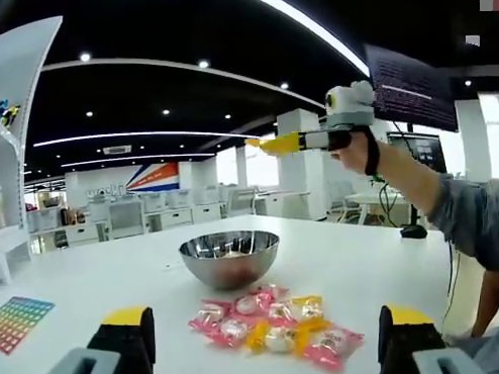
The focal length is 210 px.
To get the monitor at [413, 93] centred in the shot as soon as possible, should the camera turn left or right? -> right
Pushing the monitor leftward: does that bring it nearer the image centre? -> yes
